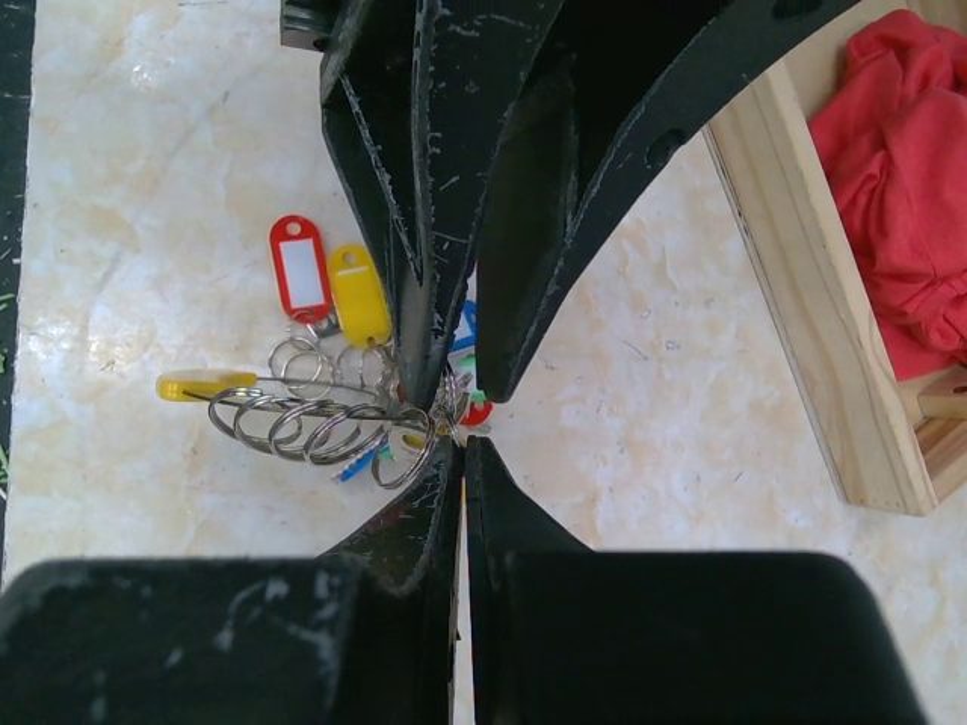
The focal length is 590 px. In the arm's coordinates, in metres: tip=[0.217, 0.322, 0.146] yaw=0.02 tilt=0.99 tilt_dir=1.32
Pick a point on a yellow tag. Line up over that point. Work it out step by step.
Yellow tag: pixel (357, 290)
Spot straight below the gripper: (357, 427)
Gap right in the picture: about -0.003 m
Gap up in the picture: about 0.061 m
Picture right, in the arm's axes = (cos(yaw), sin(yaw)) = (cos(0.02), sin(0.02)) = (1.000, 0.020)
Picture up, in the arm's axes = (-sin(yaw), cos(yaw)) = (-0.020, 1.000)
Move = gap right * picture right + gap up * picture up = -0.003 * (1.000, 0.020) + 0.061 * (-0.020, 1.000) = (-0.004, 0.061) m
New position = tip + move = (0.217, 0.322) + (-0.004, 0.061) = (0.213, 0.383) m
Distance to move = sqrt((-0.004)^2 + 0.061^2) = 0.061 m
Lined up before moving (within 0.02 m)? 0.061 >= 0.02, so no
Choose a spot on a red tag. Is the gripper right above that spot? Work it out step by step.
Red tag: pixel (299, 272)
Spot straight below the gripper: (357, 427)
Gap right in the picture: about -0.028 m
Gap up in the picture: about 0.069 m
Picture right, in the arm's axes = (cos(yaw), sin(yaw)) = (cos(0.02), sin(0.02)) = (1.000, 0.020)
Picture up, in the arm's axes = (-sin(yaw), cos(yaw)) = (-0.020, 1.000)
Move = gap right * picture right + gap up * picture up = -0.028 * (1.000, 0.020) + 0.069 * (-0.020, 1.000) = (-0.029, 0.068) m
New position = tip + move = (0.217, 0.322) + (-0.029, 0.068) = (0.188, 0.390) m
Distance to move = sqrt((-0.029)^2 + 0.068^2) = 0.074 m
Lined up (within 0.02 m)? 0.074 >= 0.02, so no
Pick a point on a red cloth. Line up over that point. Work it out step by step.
Red cloth: pixel (892, 135)
Spot straight below the gripper: (357, 427)
Gap right in the picture: about 0.274 m
Gap up in the picture: about 0.162 m
Picture right, in the arm's axes = (cos(yaw), sin(yaw)) = (cos(0.02), sin(0.02)) = (1.000, 0.020)
Picture up, in the arm's axes = (-sin(yaw), cos(yaw)) = (-0.020, 1.000)
Move = gap right * picture right + gap up * picture up = 0.274 * (1.000, 0.020) + 0.162 * (-0.020, 1.000) = (0.271, 0.167) m
New position = tip + move = (0.217, 0.322) + (0.271, 0.167) = (0.488, 0.489) m
Distance to move = sqrt(0.271^2 + 0.167^2) = 0.318 m
Lined up before moving (within 0.02 m)? 0.318 >= 0.02, so no
